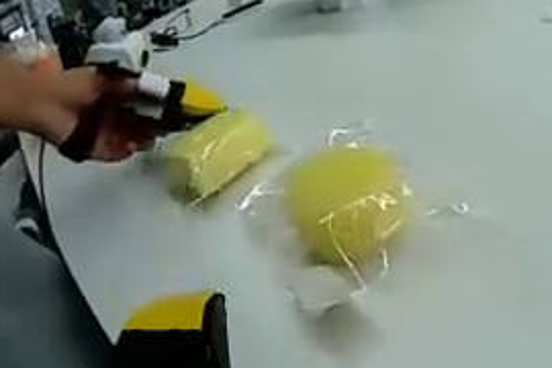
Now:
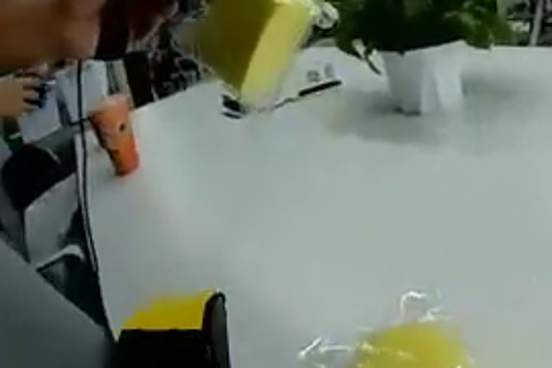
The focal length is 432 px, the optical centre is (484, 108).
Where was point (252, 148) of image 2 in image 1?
[181, 65]
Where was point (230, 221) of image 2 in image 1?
hidden
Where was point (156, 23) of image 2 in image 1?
moved
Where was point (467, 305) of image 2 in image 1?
[394, 138]
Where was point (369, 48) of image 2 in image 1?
out of view
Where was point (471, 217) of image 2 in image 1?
[394, 73]
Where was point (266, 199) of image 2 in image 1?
hidden
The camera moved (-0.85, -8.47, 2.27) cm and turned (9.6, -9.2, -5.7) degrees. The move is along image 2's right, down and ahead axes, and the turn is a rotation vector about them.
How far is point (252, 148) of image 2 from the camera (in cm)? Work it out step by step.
Match in image 1: (181, 65)
Lens distortion: too large to triangulate
Depth by eye ≈ 73.7 cm
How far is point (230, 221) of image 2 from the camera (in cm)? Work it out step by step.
Match in image 1: hidden, so can't triangulate
Depth by eye ≈ 49.1 cm
